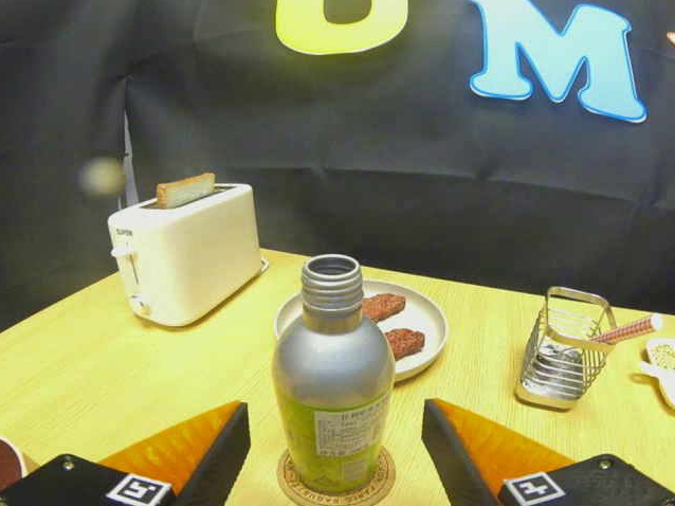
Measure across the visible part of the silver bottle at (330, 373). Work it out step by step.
Actual span: about 5.4 cm
Edge pixels: (273, 362), (392, 385)
Span in the image = sqrt((392 - 273)^2 + (385 - 362)^2) = 121 px
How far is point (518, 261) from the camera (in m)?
0.543
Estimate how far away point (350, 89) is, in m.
0.539
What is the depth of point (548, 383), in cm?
25.6
